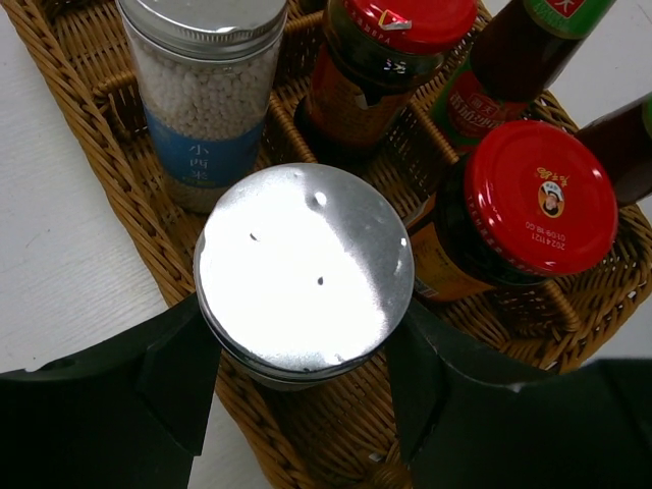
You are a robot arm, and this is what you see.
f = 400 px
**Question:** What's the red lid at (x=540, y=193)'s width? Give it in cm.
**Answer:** Roughly 6.3 centimetres.

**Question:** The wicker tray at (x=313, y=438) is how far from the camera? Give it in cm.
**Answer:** 23.6 centimetres from the camera.

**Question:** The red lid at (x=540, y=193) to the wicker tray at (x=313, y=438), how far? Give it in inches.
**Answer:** About 7.1 inches apart.

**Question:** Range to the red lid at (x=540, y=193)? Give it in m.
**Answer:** 0.154 metres from the camera.

